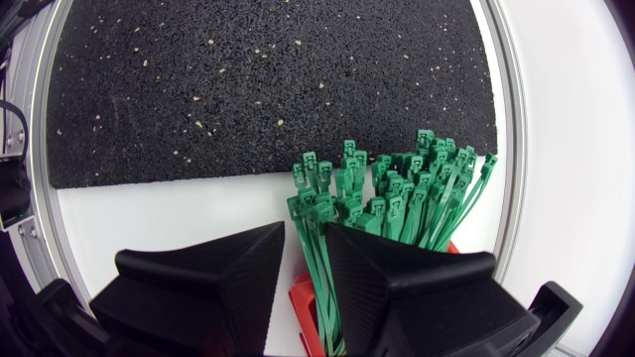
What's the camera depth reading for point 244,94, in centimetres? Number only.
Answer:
16.5
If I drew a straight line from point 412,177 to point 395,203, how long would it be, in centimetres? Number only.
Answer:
2.3
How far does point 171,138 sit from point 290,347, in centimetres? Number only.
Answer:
27.1
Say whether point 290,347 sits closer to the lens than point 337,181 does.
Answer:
No.
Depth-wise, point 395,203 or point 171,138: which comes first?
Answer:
point 395,203
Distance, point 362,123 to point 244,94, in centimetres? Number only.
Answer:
10.4
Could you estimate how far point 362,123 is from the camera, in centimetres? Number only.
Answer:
19.5
